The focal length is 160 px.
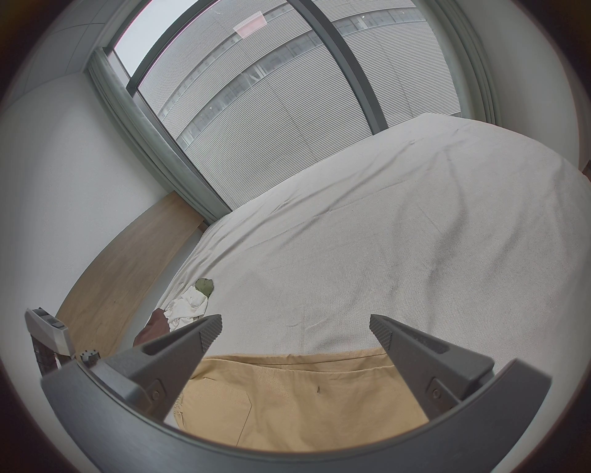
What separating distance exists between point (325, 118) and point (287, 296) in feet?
3.698

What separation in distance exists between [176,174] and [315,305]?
1405 millimetres

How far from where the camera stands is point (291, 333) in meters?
0.251

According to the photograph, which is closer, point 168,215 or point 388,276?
point 388,276

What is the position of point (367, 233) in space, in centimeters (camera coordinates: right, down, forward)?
(15.1, -0.9, 31.7)

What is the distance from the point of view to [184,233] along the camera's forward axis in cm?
113.8

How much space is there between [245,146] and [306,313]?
1.202 metres

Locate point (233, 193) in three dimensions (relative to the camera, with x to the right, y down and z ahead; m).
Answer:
(-0.533, -0.378, 1.303)

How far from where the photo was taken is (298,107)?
0.884 m

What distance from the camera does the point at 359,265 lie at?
27.5cm

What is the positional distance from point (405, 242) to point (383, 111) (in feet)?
3.374

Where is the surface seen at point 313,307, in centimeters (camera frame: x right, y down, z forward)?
(3.3, 12.2, 26.7)

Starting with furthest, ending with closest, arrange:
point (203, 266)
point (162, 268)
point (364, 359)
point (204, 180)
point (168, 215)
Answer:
point (204, 180), point (168, 215), point (162, 268), point (203, 266), point (364, 359)

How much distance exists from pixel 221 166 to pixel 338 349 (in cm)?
138.5

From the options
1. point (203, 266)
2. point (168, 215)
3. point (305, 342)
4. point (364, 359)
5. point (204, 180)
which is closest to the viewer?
point (364, 359)

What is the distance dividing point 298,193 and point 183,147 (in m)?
1.154

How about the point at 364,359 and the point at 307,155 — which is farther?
the point at 307,155

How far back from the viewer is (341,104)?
84.9cm

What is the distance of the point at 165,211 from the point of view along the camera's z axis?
105.5 centimetres

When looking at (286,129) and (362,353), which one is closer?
(362,353)

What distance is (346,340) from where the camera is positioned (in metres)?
0.194

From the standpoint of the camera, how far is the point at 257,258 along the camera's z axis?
1.614 feet

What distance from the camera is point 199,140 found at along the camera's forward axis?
1031 mm
